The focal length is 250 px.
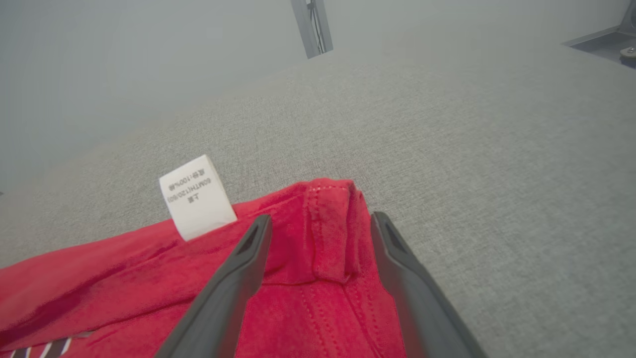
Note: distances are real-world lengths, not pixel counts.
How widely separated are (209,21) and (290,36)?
0.175 meters

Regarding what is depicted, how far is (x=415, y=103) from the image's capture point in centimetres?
19.3

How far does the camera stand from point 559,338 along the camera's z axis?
0.287ft

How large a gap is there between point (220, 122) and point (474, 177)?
23.6 cm

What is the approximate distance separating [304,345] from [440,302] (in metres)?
0.064

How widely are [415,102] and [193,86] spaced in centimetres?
55.9

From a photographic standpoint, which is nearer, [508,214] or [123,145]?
[508,214]

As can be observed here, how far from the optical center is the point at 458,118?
0.171m

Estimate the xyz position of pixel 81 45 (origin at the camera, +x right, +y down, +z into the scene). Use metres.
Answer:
(-0.476, -0.268, 0.465)

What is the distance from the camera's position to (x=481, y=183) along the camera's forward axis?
13.4cm

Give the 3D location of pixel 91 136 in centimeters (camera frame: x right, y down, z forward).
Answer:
(-55.8, -10.1, 58.0)

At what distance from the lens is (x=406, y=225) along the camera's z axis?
12.9cm

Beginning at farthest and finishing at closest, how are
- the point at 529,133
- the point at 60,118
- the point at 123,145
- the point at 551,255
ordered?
1. the point at 60,118
2. the point at 123,145
3. the point at 529,133
4. the point at 551,255

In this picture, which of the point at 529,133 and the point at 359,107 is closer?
the point at 529,133

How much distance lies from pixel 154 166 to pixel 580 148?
0.324m

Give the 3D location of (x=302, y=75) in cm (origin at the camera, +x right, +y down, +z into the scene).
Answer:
(-1.7, -12.1, 28.7)

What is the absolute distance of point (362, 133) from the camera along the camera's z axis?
18.3 centimetres

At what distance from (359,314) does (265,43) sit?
60.4cm

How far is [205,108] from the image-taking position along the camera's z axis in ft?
1.011

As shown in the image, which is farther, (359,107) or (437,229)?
(359,107)

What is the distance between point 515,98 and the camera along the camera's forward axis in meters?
0.171

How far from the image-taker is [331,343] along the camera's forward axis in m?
0.097

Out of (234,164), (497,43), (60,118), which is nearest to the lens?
(234,164)
